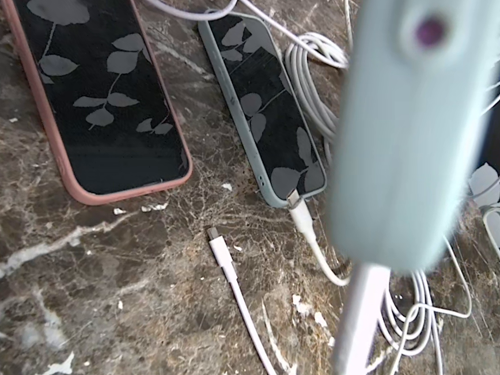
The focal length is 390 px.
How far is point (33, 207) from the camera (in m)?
0.18
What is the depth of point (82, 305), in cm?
17.8
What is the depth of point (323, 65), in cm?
40.4
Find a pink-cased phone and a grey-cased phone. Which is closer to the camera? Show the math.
Pink-cased phone: pixel (90, 64), depth ≈ 21.0 cm
Grey-cased phone: pixel (264, 107), depth ≈ 29.8 cm
Depths: 21.0 < 29.8
Answer: pink-cased phone
